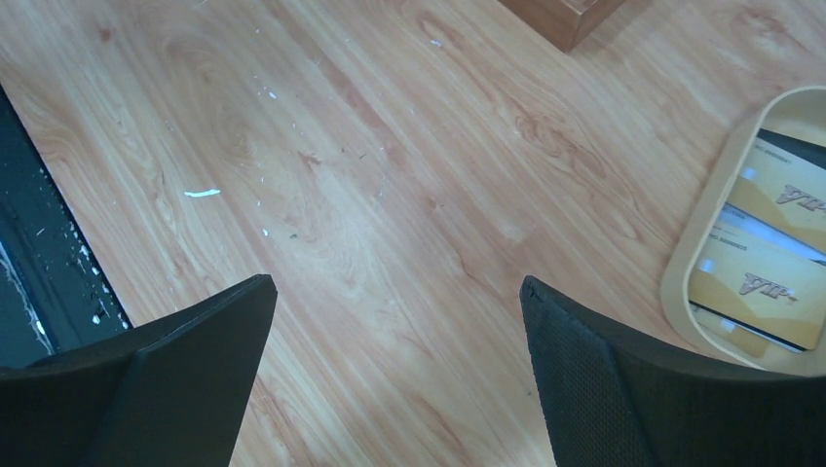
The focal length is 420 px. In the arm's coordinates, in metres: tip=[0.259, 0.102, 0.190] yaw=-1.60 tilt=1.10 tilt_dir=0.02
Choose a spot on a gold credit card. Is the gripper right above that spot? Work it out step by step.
Gold credit card: pixel (755, 282)
Going straight down, the gripper lands at: (424, 308)
Error right in the picture: about 0.225 m
Error up in the picture: about 0.016 m
Picture right, in the arm's axes = (cos(yaw), sin(yaw)) = (cos(-1.60), sin(-1.60)) = (-0.029, -1.000)
Picture up, in the arm's axes = (-sin(yaw), cos(yaw)) = (1.000, -0.029)
Move = error right * picture right + error up * picture up = 0.225 * (-0.029, -1.000) + 0.016 * (1.000, -0.029) = (0.009, -0.225) m
Goal = tip + move = (0.259, 0.102) + (0.009, -0.225) = (0.268, -0.123) m
Distance to move = sqrt(0.009^2 + (-0.225)^2) = 0.225 m
Lined up (within 0.02 m)? 0.225 >= 0.02, so no
